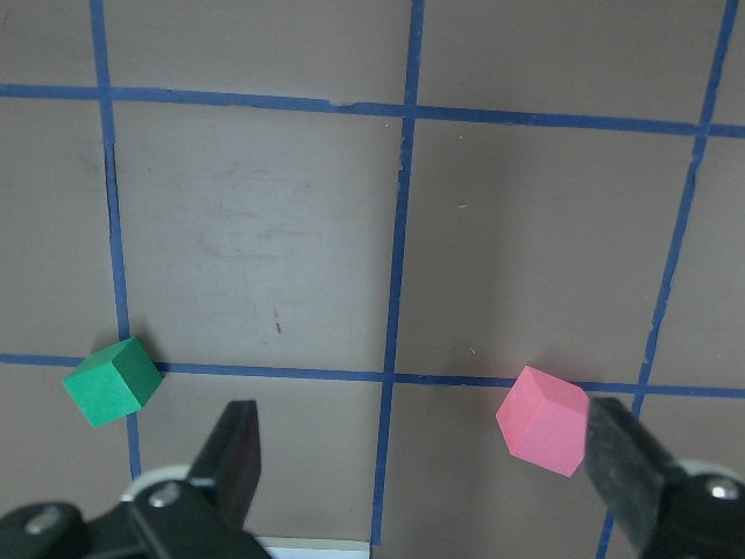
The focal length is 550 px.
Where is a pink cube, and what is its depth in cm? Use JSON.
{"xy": [544, 419], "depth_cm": 45.2}
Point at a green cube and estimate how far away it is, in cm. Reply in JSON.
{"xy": [113, 380], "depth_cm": 44.8}
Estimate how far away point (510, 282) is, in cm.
47.9
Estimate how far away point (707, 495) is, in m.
0.096
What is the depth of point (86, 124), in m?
0.432
